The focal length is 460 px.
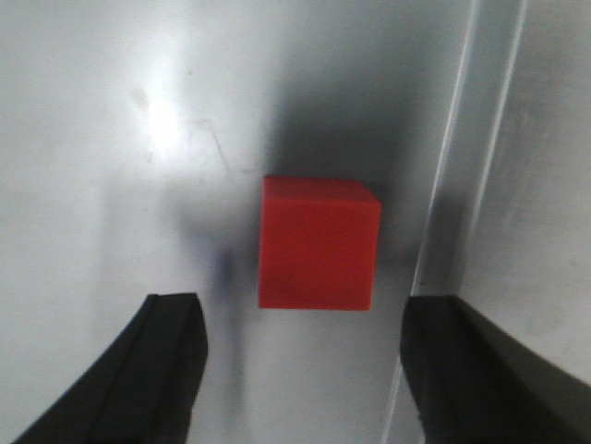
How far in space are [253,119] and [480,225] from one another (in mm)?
87

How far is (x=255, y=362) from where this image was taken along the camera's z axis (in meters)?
0.175

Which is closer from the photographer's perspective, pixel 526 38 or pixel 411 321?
pixel 411 321

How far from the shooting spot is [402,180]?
0.521 feet

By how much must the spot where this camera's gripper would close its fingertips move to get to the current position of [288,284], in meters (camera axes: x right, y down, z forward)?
(-0.002, -0.008, 0.014)

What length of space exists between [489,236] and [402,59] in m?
0.069

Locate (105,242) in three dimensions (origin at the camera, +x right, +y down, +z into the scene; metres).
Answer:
(-0.066, 0.012, 0.162)

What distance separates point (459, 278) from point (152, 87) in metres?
0.125

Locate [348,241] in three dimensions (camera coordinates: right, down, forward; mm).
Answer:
(16, 10, 132)

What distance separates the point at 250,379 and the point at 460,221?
98 millimetres

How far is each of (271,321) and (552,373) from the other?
10.3 cm

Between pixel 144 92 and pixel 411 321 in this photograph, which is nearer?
pixel 411 321

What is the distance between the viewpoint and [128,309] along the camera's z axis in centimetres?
16.8

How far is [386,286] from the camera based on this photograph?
6.63 inches

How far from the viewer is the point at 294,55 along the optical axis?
14.8cm

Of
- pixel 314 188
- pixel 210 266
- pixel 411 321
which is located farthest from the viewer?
pixel 210 266

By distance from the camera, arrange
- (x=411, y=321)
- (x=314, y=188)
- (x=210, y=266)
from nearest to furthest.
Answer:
(x=411, y=321)
(x=314, y=188)
(x=210, y=266)

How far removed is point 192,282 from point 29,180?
0.064 meters

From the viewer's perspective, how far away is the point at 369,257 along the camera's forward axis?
133 mm

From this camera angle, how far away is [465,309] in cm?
10.5

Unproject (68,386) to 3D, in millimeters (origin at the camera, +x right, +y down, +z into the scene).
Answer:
(-85, 67, 176)

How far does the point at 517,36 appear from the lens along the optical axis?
149mm

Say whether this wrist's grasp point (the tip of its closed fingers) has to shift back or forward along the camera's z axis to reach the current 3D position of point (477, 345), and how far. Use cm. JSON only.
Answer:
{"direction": "back", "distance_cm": 2.8}

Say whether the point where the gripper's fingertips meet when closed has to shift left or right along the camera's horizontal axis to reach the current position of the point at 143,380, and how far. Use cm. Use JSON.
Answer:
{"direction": "left", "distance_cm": 3.0}

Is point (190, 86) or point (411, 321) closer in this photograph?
point (411, 321)

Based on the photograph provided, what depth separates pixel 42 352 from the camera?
0.172 meters

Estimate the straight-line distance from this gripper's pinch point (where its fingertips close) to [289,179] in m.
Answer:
0.051
